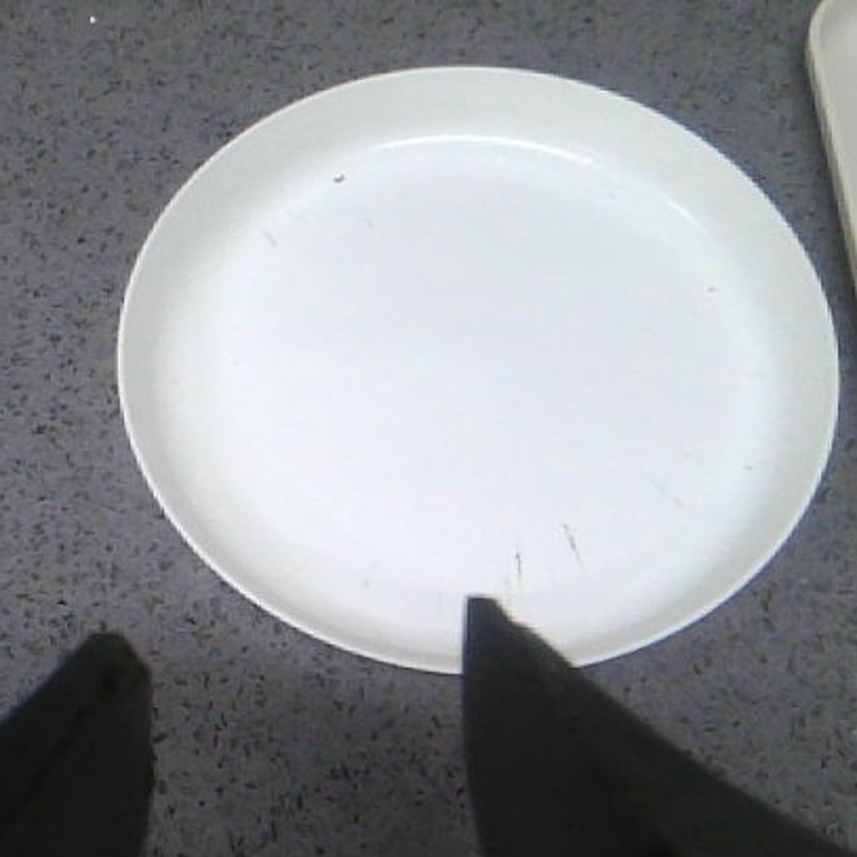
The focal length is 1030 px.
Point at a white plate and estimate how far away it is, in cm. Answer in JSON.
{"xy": [468, 331], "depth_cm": 29.3}
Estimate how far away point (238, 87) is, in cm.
34.3
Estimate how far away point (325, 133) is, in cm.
31.5
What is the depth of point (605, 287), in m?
0.29
